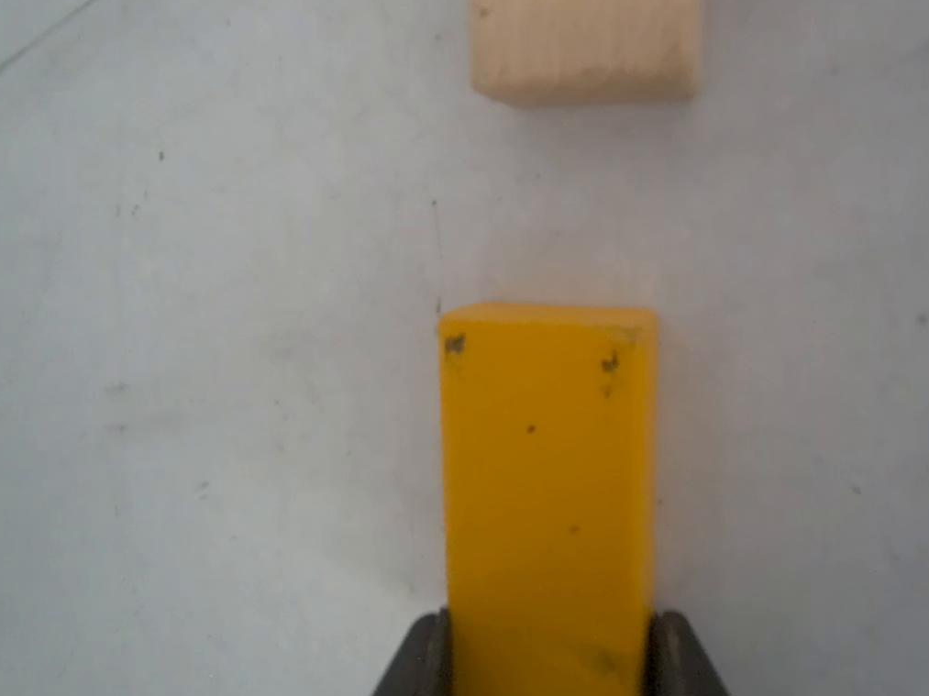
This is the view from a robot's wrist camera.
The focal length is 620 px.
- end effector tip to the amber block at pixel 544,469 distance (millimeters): 33
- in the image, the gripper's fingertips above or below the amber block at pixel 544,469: below
